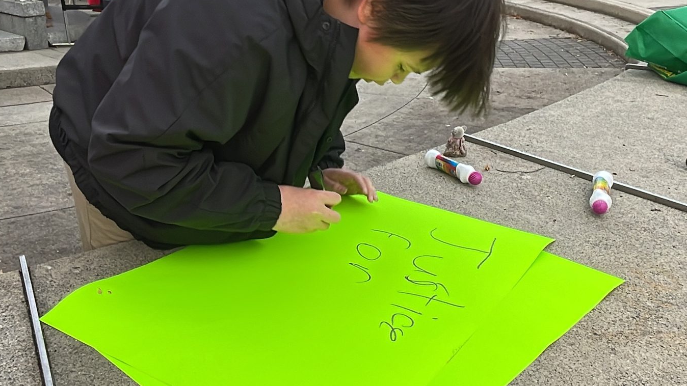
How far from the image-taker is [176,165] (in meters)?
1.23

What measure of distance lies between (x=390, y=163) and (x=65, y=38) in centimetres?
509

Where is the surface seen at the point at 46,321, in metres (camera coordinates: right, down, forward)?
(-0.60, 0.26, 1.35)

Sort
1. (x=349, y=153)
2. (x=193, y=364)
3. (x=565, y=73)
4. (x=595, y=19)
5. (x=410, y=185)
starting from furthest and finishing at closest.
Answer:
(x=595, y=19) > (x=565, y=73) > (x=349, y=153) > (x=410, y=185) > (x=193, y=364)

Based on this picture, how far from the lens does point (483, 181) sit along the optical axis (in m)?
2.18

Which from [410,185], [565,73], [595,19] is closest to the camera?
[410,185]

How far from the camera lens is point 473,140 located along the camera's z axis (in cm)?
251

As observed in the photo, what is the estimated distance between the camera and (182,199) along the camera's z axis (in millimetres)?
1265

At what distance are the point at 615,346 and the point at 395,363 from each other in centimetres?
46

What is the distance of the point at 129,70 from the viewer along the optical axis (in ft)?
3.89

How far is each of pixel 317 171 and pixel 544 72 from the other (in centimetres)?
394

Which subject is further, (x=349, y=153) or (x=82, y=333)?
(x=349, y=153)

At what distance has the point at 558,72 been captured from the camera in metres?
5.25

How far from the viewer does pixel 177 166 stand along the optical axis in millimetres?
1227

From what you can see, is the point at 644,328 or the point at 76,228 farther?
the point at 76,228

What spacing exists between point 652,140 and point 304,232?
1681 millimetres

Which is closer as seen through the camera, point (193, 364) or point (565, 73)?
point (193, 364)

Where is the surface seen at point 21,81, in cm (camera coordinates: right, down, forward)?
(-248, -86, 523)

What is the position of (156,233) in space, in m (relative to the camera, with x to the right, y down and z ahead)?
(-0.44, 0.10, 1.59)

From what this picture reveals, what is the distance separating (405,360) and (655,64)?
9.43 ft

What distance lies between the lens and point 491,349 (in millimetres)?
1307

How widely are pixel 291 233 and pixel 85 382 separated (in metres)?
0.62

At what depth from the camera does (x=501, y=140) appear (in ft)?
8.31
